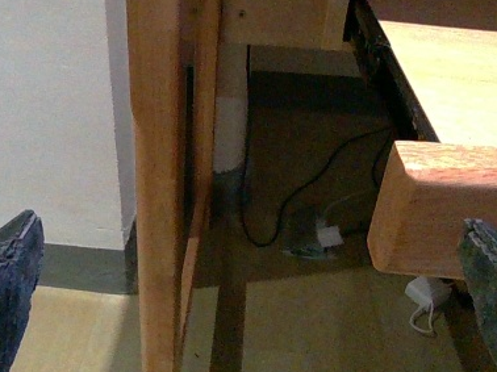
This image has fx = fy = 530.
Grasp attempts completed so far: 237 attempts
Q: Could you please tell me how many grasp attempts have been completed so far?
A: 237 attempts
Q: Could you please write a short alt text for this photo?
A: A view beneath a wooden desk with an open drawer, with cables lying on the floor.
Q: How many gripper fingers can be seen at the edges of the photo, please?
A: Two
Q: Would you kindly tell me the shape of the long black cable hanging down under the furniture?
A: Thin and curved
Q: How far sideways must you move the gripper to be aligned with the desk leg near column 158, row 196? Use cm. Format: JSON Count right as positive.
A: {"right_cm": -4.5}
